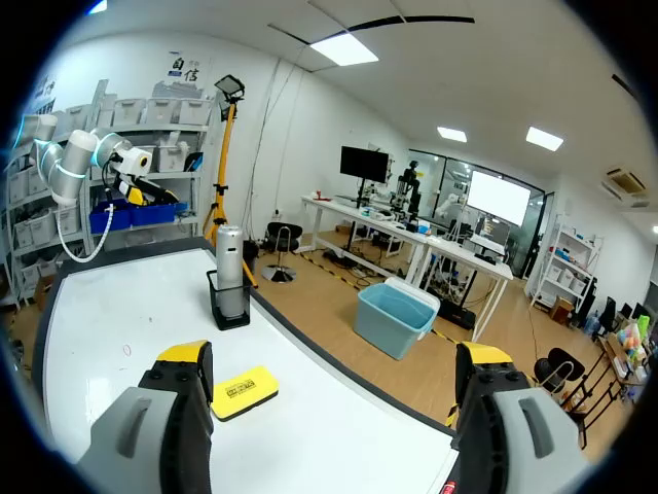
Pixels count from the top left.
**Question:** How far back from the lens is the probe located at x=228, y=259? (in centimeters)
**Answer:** 33.9 centimeters.

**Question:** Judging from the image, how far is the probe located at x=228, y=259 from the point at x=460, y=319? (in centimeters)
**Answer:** 222.6 centimeters.

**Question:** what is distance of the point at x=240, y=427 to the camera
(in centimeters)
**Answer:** 20.1 centimeters.

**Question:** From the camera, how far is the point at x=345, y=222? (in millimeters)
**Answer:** 4428 millimeters.

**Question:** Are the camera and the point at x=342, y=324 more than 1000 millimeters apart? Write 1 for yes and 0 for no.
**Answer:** 1

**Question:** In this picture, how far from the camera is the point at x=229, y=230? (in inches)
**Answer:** 13.1 inches.

